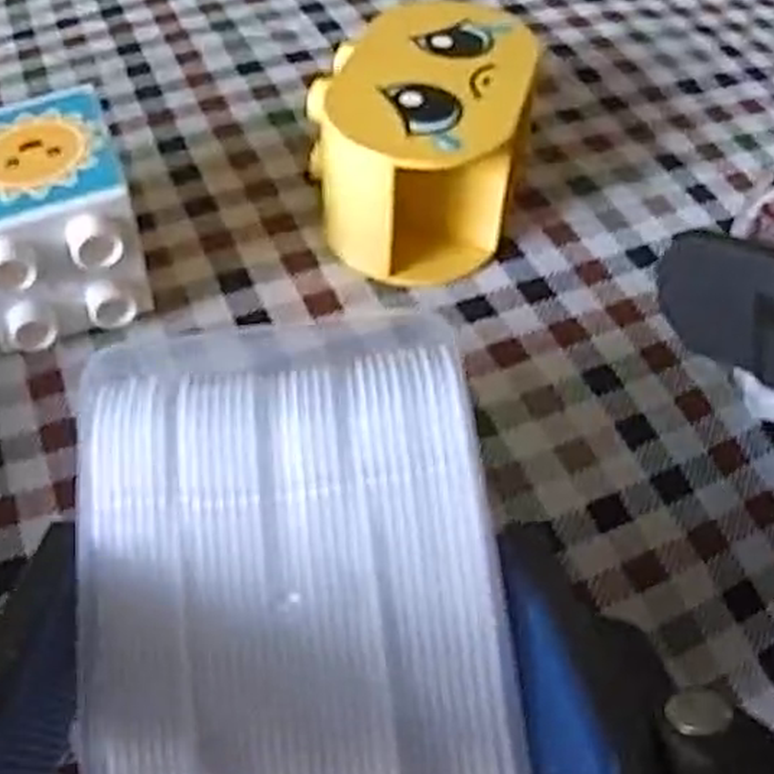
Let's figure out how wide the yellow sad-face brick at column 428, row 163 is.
roughly 0.040 m
